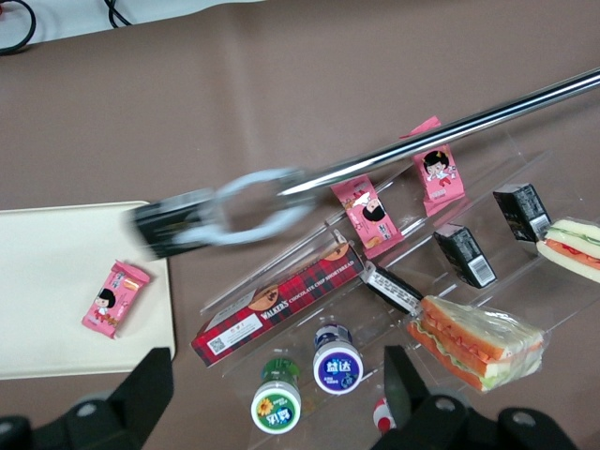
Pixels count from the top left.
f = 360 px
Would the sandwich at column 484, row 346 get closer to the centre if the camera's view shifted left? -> no
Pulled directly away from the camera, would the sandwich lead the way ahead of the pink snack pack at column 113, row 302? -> no
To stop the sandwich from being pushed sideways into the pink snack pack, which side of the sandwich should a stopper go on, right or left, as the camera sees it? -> left
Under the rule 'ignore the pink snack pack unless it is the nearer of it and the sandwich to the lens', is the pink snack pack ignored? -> yes
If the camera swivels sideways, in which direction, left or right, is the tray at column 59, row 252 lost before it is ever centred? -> right
